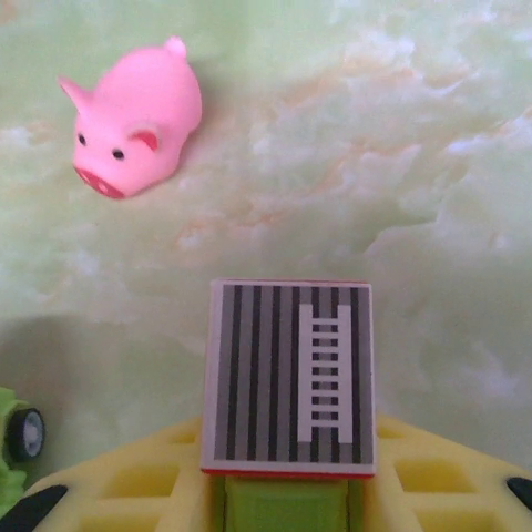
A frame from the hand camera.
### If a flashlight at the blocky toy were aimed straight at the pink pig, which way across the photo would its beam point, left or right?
left

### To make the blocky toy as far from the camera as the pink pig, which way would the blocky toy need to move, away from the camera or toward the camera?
away from the camera

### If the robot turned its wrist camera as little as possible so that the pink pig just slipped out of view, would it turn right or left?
right

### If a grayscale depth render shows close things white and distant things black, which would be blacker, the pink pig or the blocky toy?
the pink pig

